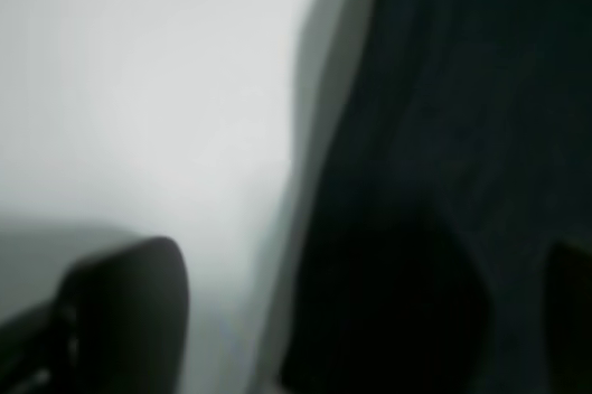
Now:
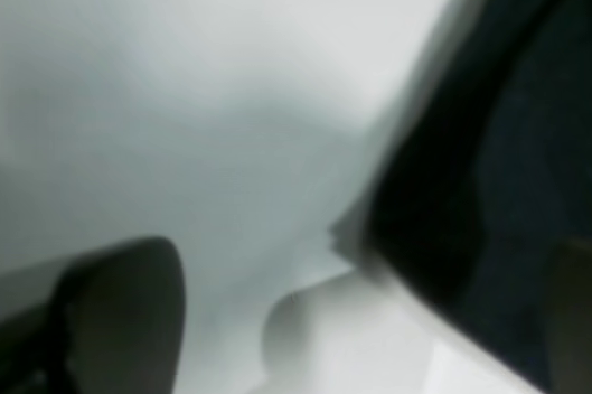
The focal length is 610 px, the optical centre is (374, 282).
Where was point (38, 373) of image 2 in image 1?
on the gripper
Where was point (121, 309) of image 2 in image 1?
on the gripper
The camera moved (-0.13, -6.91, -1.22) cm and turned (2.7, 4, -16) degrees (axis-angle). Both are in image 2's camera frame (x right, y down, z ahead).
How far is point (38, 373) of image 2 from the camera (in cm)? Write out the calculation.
Match in image 1: it moves with the camera, so can't triangulate
Depth ≈ 7.3 cm
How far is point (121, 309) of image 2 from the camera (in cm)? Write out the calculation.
Match in image 1: it moves with the camera, so can't triangulate
Depth ≈ 8.7 cm
